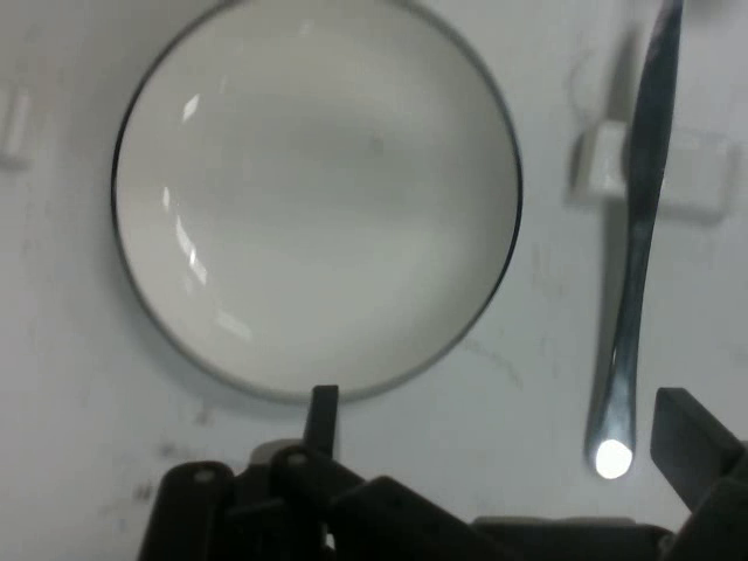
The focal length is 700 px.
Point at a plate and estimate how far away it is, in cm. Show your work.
Location: (318, 178)
Edges: (112, 199), (520, 199)
Span in pixels = 520 - 112 = 408 px
Physical span ≈ 17.7 cm
Depth = focal length · physical span / span in pixels = 700 · 17.7 / 408 = 30.4 cm
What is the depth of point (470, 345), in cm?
33.5
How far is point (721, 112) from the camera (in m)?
0.336
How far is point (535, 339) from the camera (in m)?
0.335
